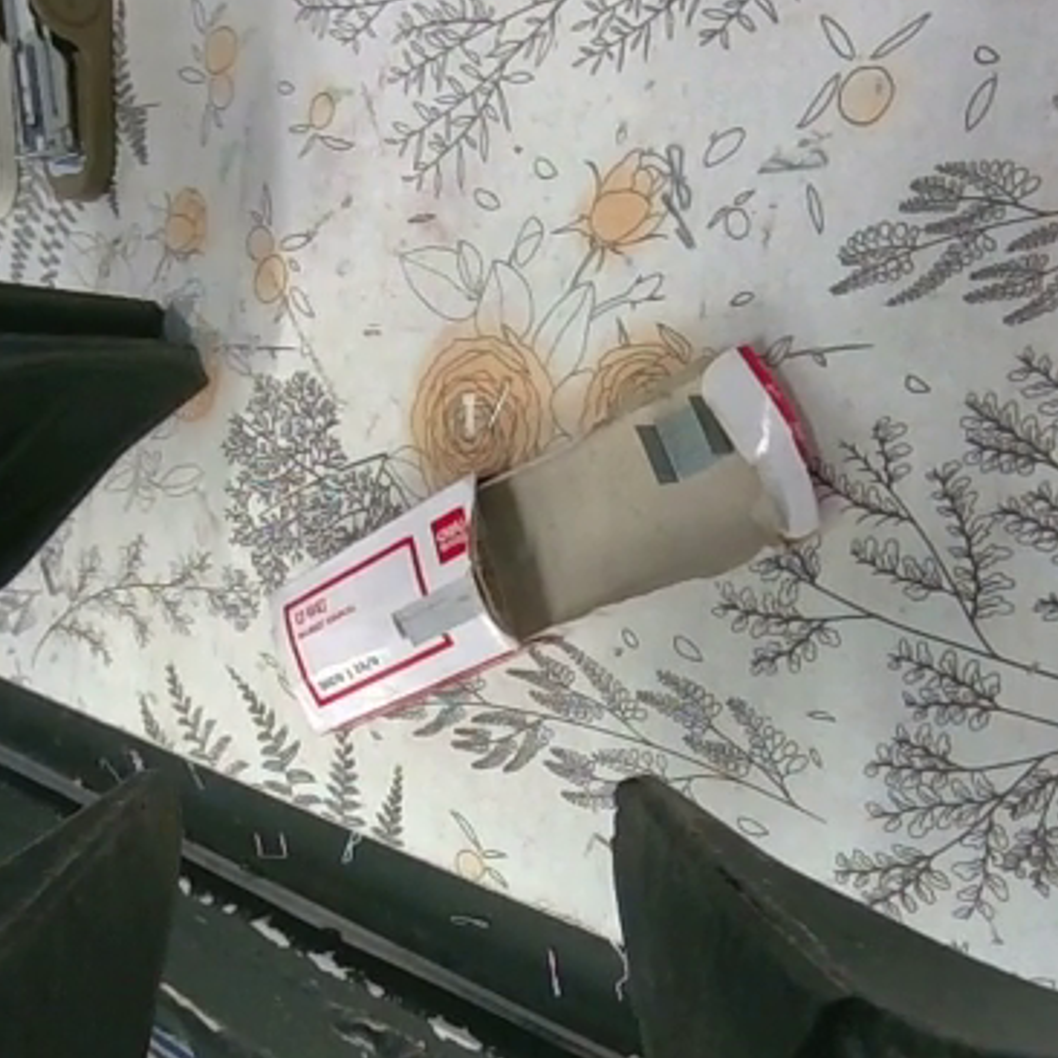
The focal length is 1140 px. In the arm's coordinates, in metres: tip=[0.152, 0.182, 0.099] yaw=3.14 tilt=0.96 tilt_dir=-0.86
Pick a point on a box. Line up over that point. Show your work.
Box: at (669, 495)
Where the gripper would land: (743, 680)
Offset right in the image ≈ -0.012 m
Offset up in the image ≈ 0.035 m
Image right, in the arm's axes = (cos(yaw), sin(yaw)) = (cos(3.14), sin(3.14)) = (-1.000, 0.002)
Image up, in the arm's axes = (-sin(yaw), cos(yaw)) = (-0.002, -1.000)
Move = offset right × image right + offset up × image up = -0.012 × (-1.000, 0.002) + 0.035 × (-0.002, -1.000) = (0.012, -0.035) m
Goal = tip + move = (0.152, 0.182) + (0.012, -0.035) = (0.164, 0.147) m
Distance to move = √(0.012² + (-0.035)²) = 0.037 m
Lined up before moving (within 0.02 m)? 0.037 ≥ 0.02, so no
